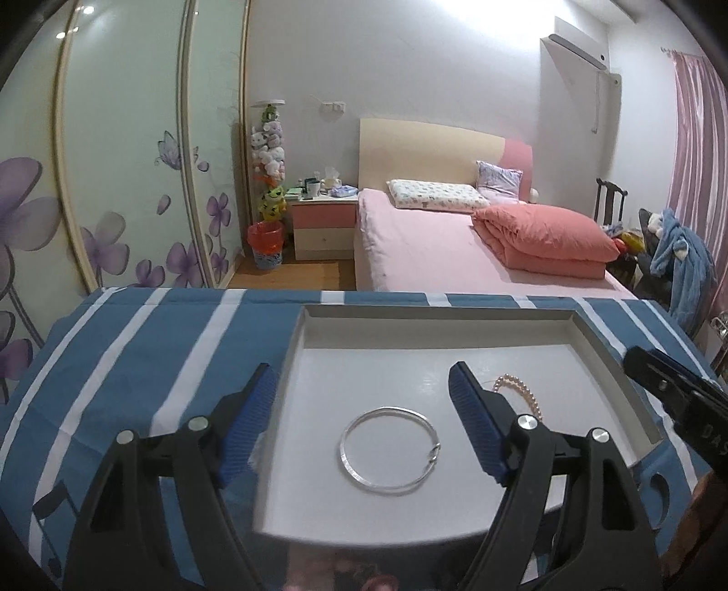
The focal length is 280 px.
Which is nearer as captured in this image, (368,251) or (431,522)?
(431,522)

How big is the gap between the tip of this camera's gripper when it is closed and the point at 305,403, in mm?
104

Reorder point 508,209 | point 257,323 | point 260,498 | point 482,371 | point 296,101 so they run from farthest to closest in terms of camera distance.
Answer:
point 296,101
point 508,209
point 257,323
point 482,371
point 260,498

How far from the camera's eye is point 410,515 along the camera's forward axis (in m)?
0.14

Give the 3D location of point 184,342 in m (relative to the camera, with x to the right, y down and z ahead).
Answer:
(-0.194, 0.050, 0.256)

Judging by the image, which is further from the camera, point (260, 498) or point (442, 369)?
point (442, 369)

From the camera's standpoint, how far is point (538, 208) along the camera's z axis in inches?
44.80

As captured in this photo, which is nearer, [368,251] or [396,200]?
[368,251]

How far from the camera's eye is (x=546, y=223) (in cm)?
102.5

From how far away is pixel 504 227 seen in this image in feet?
3.74

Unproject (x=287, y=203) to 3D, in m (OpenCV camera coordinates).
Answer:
(-0.556, -0.677, 1.914)

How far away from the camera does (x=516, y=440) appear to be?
2.52 inches

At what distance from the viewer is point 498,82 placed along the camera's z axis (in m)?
1.57

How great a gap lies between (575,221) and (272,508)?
151.2 cm

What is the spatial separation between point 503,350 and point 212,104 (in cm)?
183.7

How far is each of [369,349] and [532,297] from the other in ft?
0.87

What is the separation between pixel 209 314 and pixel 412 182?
1851 millimetres

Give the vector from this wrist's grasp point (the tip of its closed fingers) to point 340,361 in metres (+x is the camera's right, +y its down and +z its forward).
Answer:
(-0.021, 0.025, 0.120)

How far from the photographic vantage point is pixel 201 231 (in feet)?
4.27

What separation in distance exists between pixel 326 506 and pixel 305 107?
220.8cm

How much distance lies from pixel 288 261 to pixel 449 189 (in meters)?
1.27

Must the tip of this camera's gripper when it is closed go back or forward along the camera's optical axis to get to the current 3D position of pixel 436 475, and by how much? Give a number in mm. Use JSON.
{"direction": "forward", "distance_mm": 29}

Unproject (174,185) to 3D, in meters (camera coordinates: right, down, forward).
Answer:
(-0.903, -0.532, 1.034)

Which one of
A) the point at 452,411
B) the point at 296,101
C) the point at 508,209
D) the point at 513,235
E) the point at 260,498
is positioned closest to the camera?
the point at 260,498

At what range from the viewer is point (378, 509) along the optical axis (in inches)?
5.48

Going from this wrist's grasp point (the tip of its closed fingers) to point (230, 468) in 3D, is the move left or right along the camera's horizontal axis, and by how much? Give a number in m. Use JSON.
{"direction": "left", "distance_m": 0.035}

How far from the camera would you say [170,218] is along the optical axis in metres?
1.04
